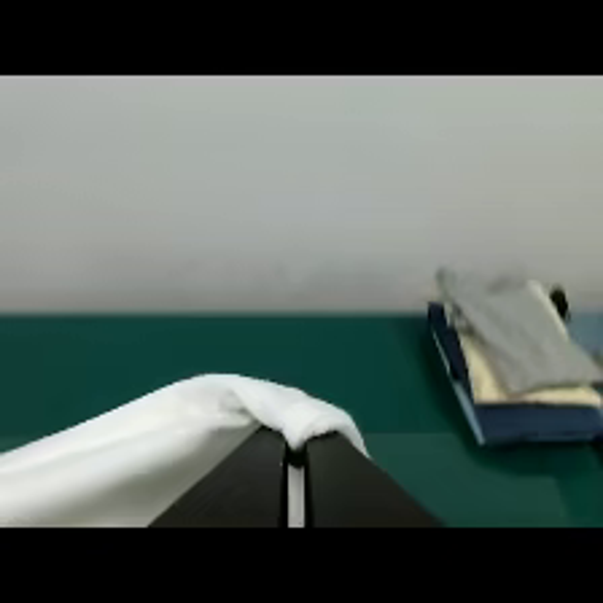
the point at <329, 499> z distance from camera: 0.112m
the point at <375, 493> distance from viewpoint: 0.113m
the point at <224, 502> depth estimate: 0.111m
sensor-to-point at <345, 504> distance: 0.109m
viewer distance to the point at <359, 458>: 0.130m
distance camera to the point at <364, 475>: 0.121m
